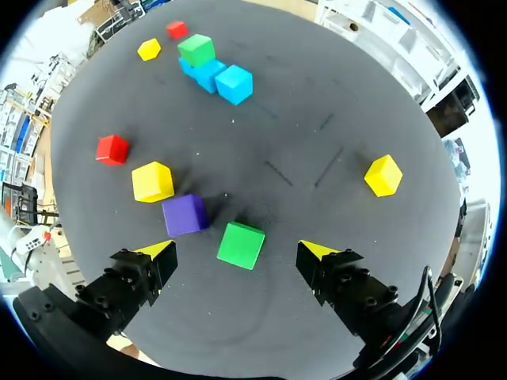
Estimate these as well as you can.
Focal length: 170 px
will need to grip the small green cube seen at (x=241, y=245), how wide is it
(in inches) Number only. 1.2
Okay, the dark table seen at (x=318, y=142) versus the small green cube seen at (x=241, y=245): which one's closer to the camera? small green cube
Give me the depth of the small purple cube seen at (x=184, y=214). (in inches) Number only. 4.9
